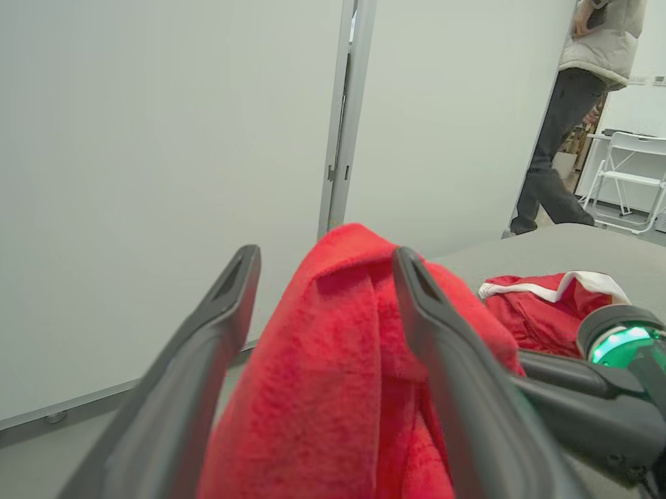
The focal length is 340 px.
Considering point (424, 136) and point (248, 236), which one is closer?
point (248, 236)

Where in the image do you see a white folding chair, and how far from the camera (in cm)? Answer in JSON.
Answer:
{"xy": [630, 174], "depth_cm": 296.1}

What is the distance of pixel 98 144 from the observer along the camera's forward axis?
517 millimetres

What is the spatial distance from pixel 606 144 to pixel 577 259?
3128 mm

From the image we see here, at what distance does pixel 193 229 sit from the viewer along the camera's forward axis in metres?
0.664

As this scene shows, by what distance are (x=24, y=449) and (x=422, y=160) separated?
114.3 cm

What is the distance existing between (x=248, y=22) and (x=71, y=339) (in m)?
0.661

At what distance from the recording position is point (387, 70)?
2.651 ft

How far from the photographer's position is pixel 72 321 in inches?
23.07

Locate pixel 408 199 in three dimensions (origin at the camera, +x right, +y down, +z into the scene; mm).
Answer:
(225, -149, 1030)

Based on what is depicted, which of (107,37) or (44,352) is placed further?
(44,352)

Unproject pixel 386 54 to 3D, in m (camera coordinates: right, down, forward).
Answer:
(0.120, -0.443, 0.787)

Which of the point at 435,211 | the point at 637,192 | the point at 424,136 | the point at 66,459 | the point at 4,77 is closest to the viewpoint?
the point at 4,77

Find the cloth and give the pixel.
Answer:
(328, 346)

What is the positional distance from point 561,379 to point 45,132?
0.657 m

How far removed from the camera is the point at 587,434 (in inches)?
4.78

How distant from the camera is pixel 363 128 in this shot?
2.729 ft

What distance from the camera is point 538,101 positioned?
123.7cm

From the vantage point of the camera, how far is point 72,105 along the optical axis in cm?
47.9

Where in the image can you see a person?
(571, 118)
